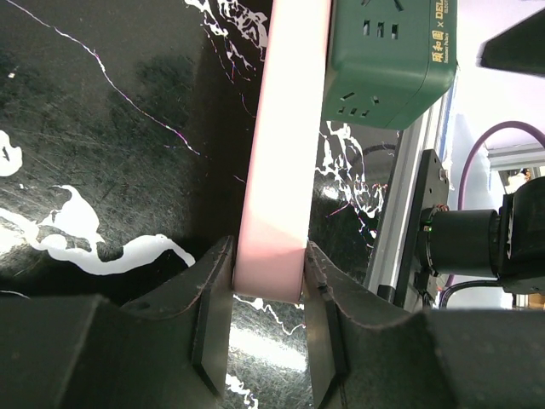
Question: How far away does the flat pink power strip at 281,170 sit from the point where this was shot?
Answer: Estimated at 136 mm.

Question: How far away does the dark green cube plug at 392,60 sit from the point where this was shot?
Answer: Estimated at 142 mm.

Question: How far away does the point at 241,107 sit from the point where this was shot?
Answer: Estimated at 174 mm.

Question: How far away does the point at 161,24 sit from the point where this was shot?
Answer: Estimated at 142 mm.

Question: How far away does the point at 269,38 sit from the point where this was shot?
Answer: Estimated at 148 mm.

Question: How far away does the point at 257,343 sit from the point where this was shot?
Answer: Estimated at 174 mm.

